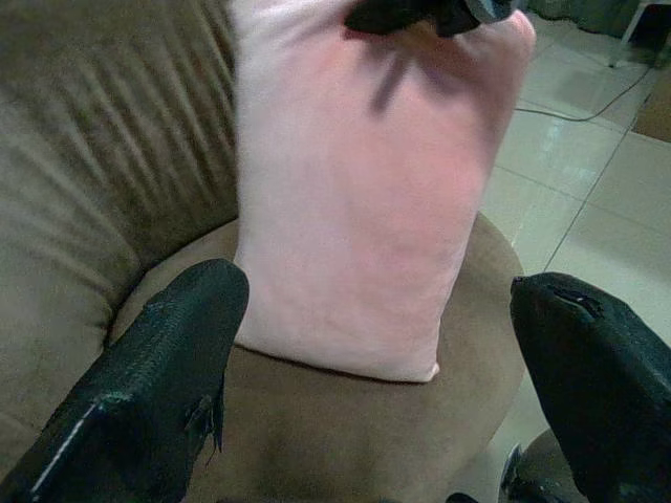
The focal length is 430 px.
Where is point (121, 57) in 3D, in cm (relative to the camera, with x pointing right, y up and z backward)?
(-27.5, 24.6, -54.8)

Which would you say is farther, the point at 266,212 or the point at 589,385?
the point at 266,212

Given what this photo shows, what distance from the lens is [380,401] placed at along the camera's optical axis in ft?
1.686

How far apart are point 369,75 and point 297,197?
130 mm

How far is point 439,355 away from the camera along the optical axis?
557 millimetres

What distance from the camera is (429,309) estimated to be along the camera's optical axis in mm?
468

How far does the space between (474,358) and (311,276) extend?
0.264 metres

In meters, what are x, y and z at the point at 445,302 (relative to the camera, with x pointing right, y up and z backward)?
(0.121, -0.059, -0.479)

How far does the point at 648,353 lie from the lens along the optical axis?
0.066 m

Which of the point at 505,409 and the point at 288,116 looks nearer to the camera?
the point at 288,116

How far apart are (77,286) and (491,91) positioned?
0.497m

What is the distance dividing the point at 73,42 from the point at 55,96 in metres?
0.073

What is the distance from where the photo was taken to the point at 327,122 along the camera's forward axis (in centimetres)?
38.0

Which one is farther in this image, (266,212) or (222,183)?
(222,183)

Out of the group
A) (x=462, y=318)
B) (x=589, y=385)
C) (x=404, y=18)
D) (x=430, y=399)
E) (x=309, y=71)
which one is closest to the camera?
(x=589, y=385)

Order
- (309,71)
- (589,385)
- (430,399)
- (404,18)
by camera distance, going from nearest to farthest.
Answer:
(589,385) → (404,18) → (309,71) → (430,399)

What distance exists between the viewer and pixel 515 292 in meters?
0.099

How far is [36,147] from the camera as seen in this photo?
0.486 m

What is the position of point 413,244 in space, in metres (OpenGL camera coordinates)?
(0.075, 0.005, -0.417)

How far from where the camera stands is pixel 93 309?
1.757 ft

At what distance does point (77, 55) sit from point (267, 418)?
19.27 inches

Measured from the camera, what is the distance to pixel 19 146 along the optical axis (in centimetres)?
47.2

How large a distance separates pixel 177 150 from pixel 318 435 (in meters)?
0.427
